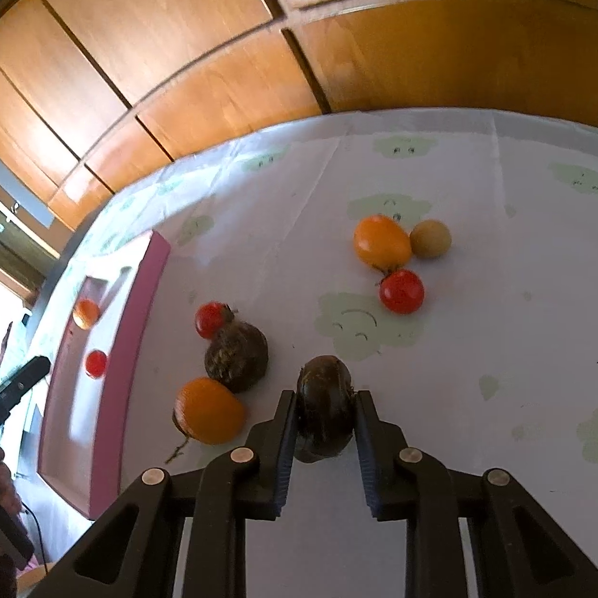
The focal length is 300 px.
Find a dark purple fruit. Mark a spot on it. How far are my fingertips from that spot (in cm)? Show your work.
Where the fingertips would meet: at (328, 402), depth ≈ 12.9 cm
Dark purple fruit: at (324, 384), depth ≈ 10.4 cm
Forward = object depth − fingertip depth = 10.4 − 12.9 = -2.5 cm
Right of the fingertips ≈ -0.1 cm
Down from the fingertips ≈ -1.4 cm
Straight-line distance = √(forward² + right² + down²) = √((-2.5)² + (-0.1)² + (-1.4)²) = 2.9 cm
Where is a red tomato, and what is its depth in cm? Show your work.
Location: (401, 291)
Edges: (383, 304), (421, 281)
Apparent size = √((421 − 383)² + (304 − 281)²) = 44 px
Actual size ≈ 2.5 cm
Depth = focal length × actual size ÷ apparent size = 300 × 2.5 ÷ 44 = 17.0 cm
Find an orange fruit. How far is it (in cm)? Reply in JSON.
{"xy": [383, 246], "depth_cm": 16.8}
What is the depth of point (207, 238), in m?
0.273
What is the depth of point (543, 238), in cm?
15.6
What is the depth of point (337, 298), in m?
0.191
